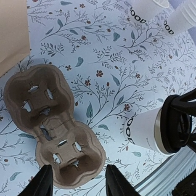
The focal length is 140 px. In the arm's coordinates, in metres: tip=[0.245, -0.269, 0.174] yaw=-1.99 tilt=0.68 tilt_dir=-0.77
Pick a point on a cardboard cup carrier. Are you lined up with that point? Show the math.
Cardboard cup carrier: pixel (53, 126)
Going straight down, the gripper lands at: (56, 144)
Gap right in the image: about -0.007 m
Gap up in the image: about 0.032 m
Image right, in the arm's axes = (cos(yaw), sin(yaw)) = (cos(-1.99), sin(-1.99)) = (-0.407, -0.913)
Image up, in the arm's axes = (-sin(yaw), cos(yaw)) = (0.913, -0.407)
Move = gap right * image right + gap up * image up = -0.007 * (-0.407, -0.913) + 0.032 * (0.913, -0.407) = (0.032, -0.007) m
Target = tip + move = (0.245, -0.269) + (0.032, -0.007) = (0.277, -0.276) m
Length of the move = sqrt(0.032^2 + (-0.007)^2) = 0.033 m
Lined up (within 0.02 m)? 0.033 >= 0.02, so no
